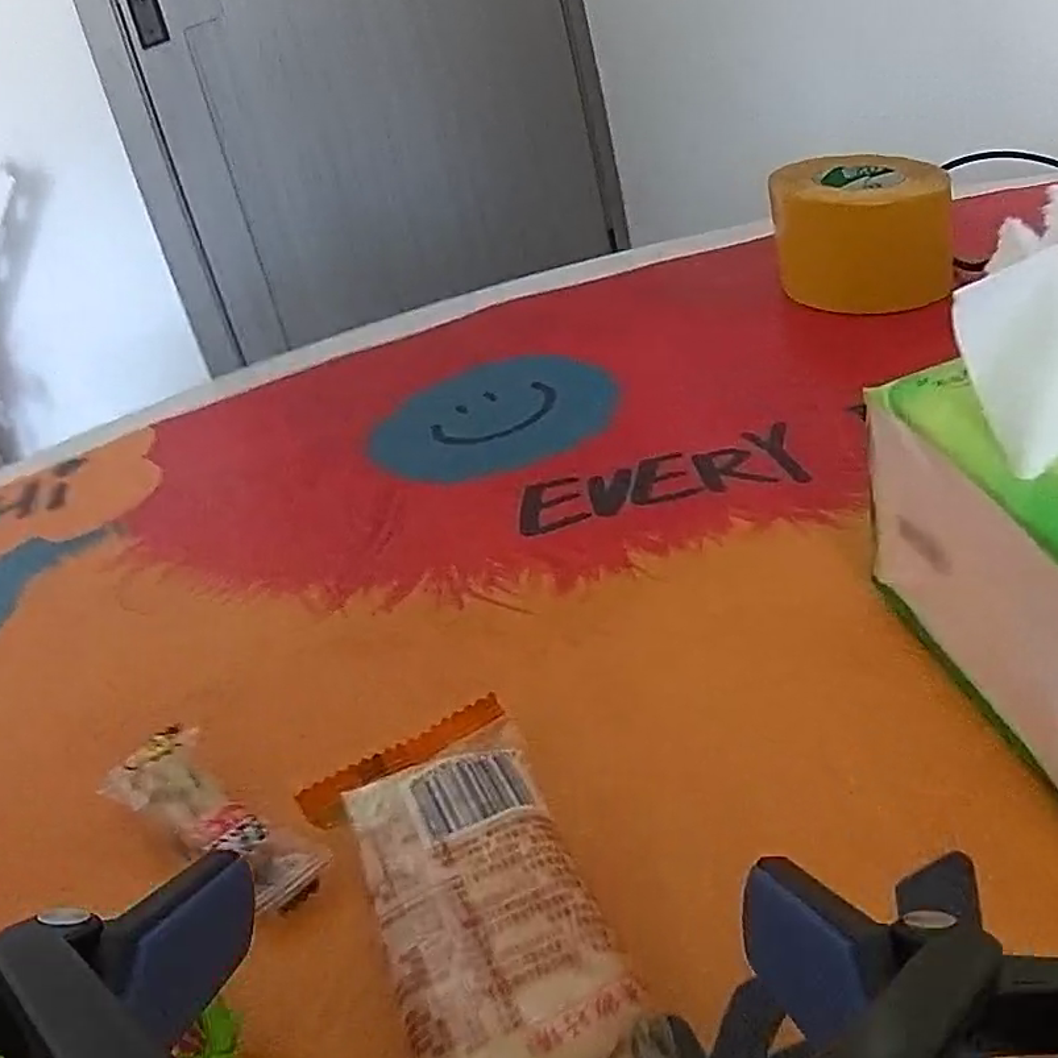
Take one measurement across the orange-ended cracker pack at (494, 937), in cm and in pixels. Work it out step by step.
Actual size ≈ 3.8 cm
Opposite edges: (396, 987), (588, 891)
Apparent size = sqrt((588 - 396)^2 + (987 - 891)^2) = 215 px
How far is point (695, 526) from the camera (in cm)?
28.2
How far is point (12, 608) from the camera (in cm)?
34.3
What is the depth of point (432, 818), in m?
0.189
